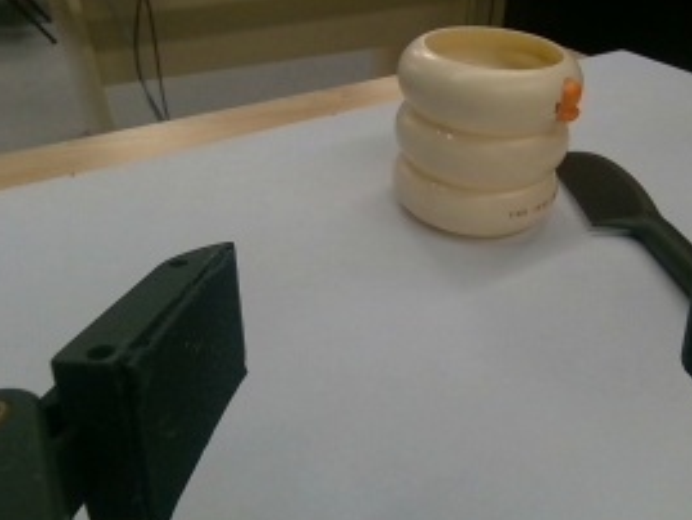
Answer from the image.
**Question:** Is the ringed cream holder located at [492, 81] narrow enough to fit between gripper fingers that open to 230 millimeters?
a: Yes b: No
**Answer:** a

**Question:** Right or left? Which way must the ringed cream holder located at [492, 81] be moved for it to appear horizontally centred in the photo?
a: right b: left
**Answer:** b

